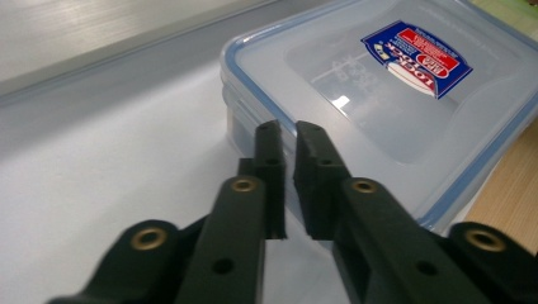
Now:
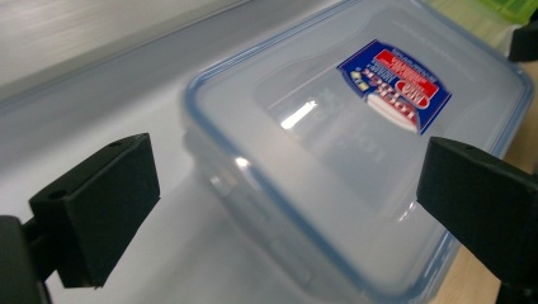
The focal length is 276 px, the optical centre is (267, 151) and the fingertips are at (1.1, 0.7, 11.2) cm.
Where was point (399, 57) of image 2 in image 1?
[421, 35]
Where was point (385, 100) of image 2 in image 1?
[405, 68]
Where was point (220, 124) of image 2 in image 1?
[255, 78]
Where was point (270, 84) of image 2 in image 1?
[301, 50]
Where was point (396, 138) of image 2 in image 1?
[414, 99]
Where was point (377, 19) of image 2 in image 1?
[403, 4]
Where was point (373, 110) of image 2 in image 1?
[393, 76]
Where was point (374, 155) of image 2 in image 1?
[392, 110]
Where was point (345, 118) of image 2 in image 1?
[366, 80]
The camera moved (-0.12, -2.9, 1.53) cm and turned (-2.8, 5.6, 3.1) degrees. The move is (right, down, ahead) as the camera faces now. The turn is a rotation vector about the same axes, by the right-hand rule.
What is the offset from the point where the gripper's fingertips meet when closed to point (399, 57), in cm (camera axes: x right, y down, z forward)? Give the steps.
Match in image 1: (421, 35)
Lens distortion: small
Corrected for the turn = (421, 35) rotated by (2.8, -5.6, -3.1) degrees = (384, 17)
Disparity in y = 17 - 57 = -40 px
Pixels from centre = 17 - 151 = -134 px
Depth = (focal length * move down - pixels from centre * move ahead) / disparity = (276 * (-2.9) - (-134) * 1.53) / (-40) = (-800.4 - (-205.02)) / (-40) = -595.38 / (-40) = 14.9 cm
Right of the camera = (x - centre x) * depth / focal length = (399 - 267) * 14.9 / 276 = 7.1 cm
Down from the camera = (y - centre y) * depth / focal length = (57 - 151) * 14.9 / 276 = -5.1 cm
Offset = (right, down, depth) - fingertips = (7.1, -5.1, 14.9) - (1.1, 0.7, 11.2) = (6.0, -5.8, 3.7) cm
Between the fingers? no
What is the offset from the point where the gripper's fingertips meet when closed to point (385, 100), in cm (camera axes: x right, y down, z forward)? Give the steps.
Match in image 1: (405, 68)
Lens distortion: small
Corrected for the turn = (405, 68) rotated by (2.8, -5.6, -3.1) degrees = (370, 50)
Disparity in y = 50 - 100 = -50 px
Pixels from centre = 50 - 151 = -101 px
Depth = (focal length * move down - pixels from centre * move ahead) / disparity = (276 * (-2.9) - (-101) * 1.53) / (-50) = (-800.4 - (-154.53)) / (-50) = -645.87 / (-50) = 12.9 cm
Right of the camera = (x - centre x) * depth / focal length = (385 - 267) * 12.9 / 276 = 5.5 cm
Down from the camera = (y - centre y) * depth / focal length = (100 - 151) * 12.9 / 276 = -2.4 cm
Offset = (right, down, depth) - fingertips = (5.5, -2.4, 12.9) - (1.1, 0.7, 11.2) = (4.4, -3.1, 1.7) cm
Between the fingers? no
